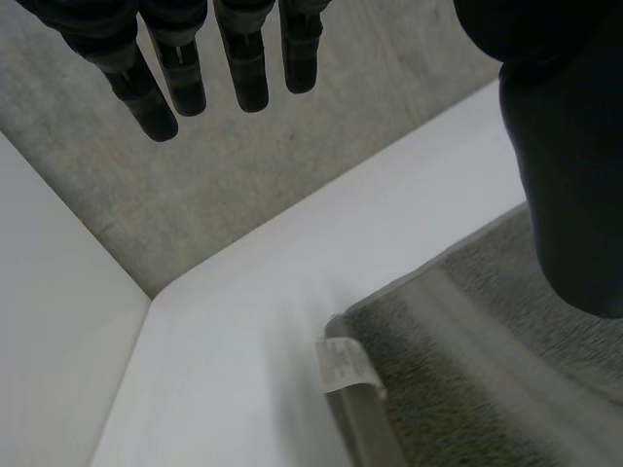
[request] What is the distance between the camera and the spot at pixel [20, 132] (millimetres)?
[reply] 552 mm.
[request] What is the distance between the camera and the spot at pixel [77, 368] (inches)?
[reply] 16.7 in.
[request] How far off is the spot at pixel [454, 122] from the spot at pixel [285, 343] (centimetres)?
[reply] 45.2 cm.
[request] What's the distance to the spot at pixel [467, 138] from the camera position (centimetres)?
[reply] 52.5 cm.
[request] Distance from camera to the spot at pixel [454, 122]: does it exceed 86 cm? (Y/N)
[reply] N.
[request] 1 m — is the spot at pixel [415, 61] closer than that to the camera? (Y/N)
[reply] Y.
